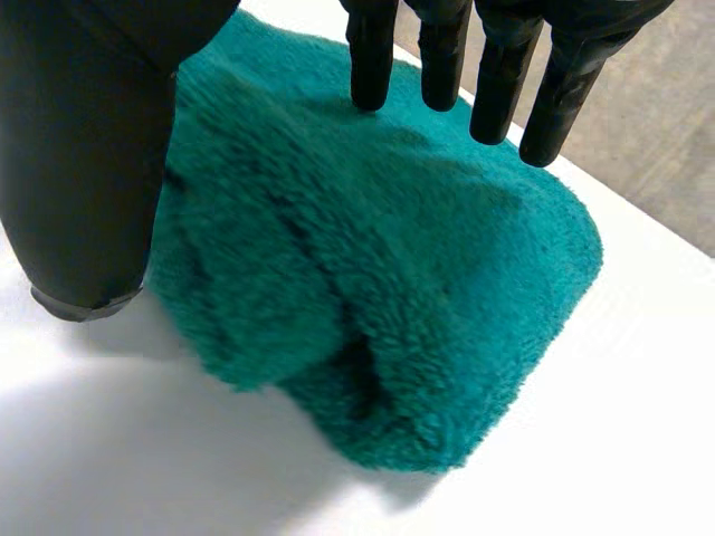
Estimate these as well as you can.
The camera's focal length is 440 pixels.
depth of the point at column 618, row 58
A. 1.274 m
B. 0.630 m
B
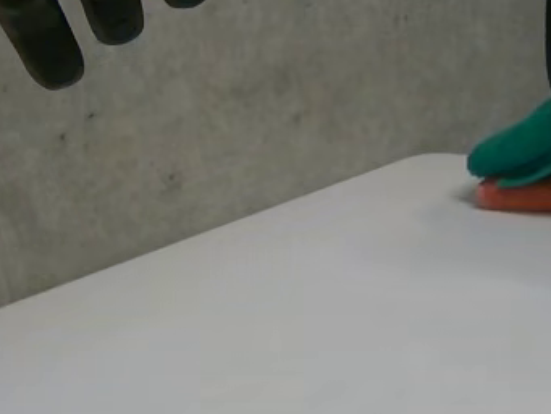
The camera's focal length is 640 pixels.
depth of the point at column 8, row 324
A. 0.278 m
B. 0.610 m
B
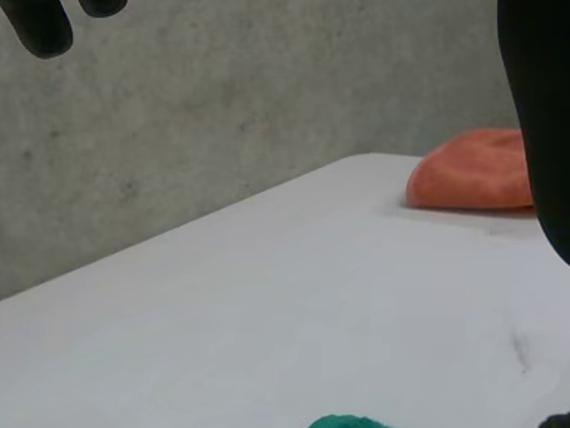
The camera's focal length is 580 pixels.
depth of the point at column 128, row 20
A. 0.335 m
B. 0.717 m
B
